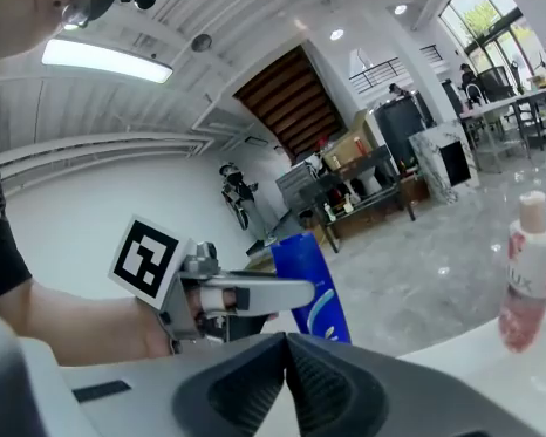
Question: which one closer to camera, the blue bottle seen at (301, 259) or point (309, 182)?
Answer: The blue bottle seen at (301, 259), I think.

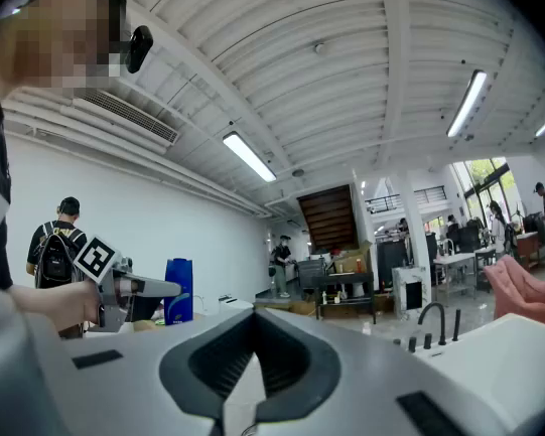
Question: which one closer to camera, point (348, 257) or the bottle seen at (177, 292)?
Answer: The bottle seen at (177, 292), I think.

